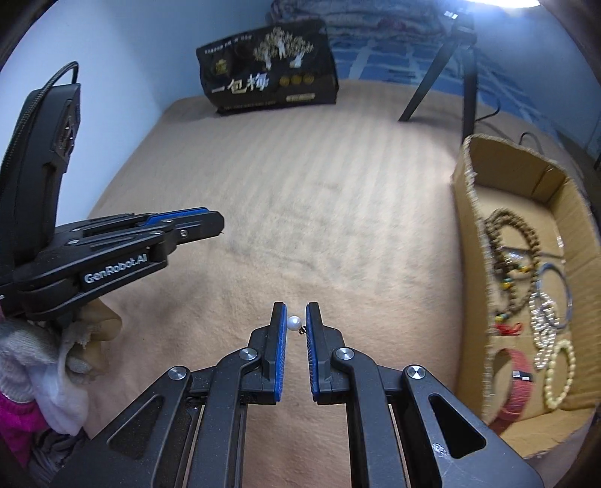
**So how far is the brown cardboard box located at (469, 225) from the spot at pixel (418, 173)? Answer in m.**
0.102

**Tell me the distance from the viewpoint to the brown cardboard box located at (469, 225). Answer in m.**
0.142

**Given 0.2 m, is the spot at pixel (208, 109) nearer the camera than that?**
no

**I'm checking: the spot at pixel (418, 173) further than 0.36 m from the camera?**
no

